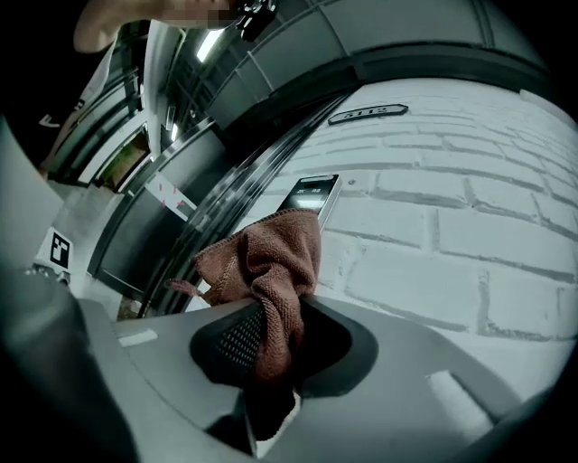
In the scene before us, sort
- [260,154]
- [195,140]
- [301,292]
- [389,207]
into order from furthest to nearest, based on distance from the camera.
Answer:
[195,140]
[260,154]
[389,207]
[301,292]

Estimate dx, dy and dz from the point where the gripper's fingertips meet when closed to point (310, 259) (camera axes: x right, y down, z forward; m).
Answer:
(0.025, -0.028, 0.006)

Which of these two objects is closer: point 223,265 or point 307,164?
point 223,265

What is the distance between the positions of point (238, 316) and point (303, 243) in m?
0.072

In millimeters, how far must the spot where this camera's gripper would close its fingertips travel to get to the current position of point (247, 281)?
30

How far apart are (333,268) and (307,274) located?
39 millimetres

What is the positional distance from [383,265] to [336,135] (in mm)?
366

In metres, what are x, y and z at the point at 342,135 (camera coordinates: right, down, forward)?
(0.142, -0.251, 0.304)

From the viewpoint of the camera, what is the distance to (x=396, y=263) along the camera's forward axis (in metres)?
0.103

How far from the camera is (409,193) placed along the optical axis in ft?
0.428

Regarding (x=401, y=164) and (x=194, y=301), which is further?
(x=194, y=301)

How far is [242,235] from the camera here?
0.385ft

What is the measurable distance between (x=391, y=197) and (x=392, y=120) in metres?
0.307

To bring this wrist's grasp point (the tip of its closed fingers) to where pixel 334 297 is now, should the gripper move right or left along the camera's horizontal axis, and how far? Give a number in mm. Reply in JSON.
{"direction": "right", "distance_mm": 49}

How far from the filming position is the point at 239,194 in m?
0.281

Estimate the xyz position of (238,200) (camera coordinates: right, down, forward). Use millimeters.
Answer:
(-107, -64, 279)

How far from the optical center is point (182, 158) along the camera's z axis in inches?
55.97

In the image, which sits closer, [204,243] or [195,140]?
[204,243]

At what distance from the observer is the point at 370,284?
10.5 centimetres

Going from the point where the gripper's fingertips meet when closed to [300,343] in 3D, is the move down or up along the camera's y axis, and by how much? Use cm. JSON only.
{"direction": "down", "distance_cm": 3.5}

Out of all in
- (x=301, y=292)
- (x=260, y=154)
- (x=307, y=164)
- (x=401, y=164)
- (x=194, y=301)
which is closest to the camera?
(x=301, y=292)

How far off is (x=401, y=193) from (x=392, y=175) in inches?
1.47

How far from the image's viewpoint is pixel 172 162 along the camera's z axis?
4.387 feet

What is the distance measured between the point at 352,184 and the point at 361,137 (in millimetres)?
176

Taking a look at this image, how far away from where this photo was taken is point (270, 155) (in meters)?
0.329

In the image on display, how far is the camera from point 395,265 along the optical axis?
0.102m

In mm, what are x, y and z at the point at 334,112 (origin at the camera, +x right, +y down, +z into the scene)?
(210, -542, 497)
